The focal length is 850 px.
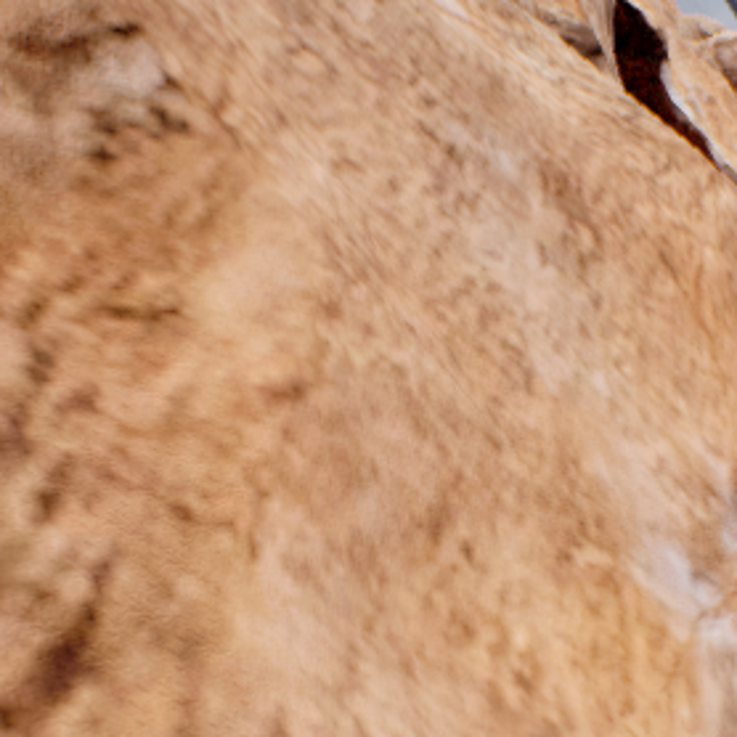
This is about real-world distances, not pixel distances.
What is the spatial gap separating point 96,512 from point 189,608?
1.81 feet

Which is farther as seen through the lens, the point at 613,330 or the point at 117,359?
the point at 613,330

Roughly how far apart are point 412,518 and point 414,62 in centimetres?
438

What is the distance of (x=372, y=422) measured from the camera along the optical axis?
16.7 feet

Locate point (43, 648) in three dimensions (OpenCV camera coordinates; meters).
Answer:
(-1.21, 1.06, 3.14)

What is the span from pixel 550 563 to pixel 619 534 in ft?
2.71

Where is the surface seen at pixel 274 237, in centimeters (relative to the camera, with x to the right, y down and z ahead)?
(-56, -76, 546)

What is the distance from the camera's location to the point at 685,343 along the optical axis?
7773 millimetres

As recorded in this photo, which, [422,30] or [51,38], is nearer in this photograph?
[51,38]

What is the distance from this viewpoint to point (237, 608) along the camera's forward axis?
11.9 feet

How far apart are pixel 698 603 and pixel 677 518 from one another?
731 mm

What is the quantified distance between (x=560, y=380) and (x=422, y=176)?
1.93 metres

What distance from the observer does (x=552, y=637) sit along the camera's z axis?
5.11 m

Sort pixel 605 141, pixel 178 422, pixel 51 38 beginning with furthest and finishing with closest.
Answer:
pixel 605 141, pixel 51 38, pixel 178 422

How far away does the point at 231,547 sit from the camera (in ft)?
12.6

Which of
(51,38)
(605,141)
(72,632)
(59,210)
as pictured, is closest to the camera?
(72,632)

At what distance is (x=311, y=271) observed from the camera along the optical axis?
545cm

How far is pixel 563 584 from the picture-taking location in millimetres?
5495

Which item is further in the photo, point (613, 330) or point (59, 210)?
point (613, 330)

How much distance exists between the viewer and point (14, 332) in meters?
4.06

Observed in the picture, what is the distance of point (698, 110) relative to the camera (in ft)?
115

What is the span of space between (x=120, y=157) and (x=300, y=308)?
1.29m

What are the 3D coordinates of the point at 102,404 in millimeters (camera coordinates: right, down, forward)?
(-1223, 196, 4058)
